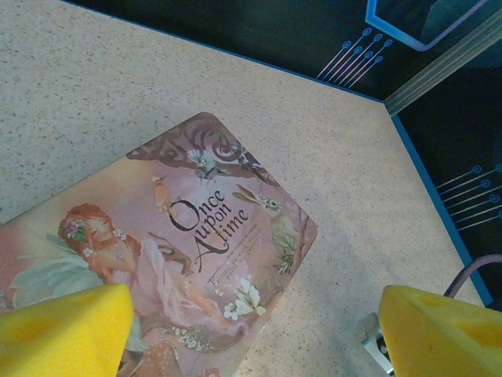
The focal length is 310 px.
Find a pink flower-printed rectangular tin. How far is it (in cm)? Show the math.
Location: (185, 221)
Endpoints: (66, 189), (272, 309)
Size in the image = √((272 - 66)² + (309 - 189)²) = 238 px
Real size ≈ 18.4 cm
Depth = focal length · real size / size in the image = 310 · 18.4 / 238 = 24.0 cm
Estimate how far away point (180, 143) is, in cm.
28.4
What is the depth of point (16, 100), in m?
0.309
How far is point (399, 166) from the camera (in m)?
0.687
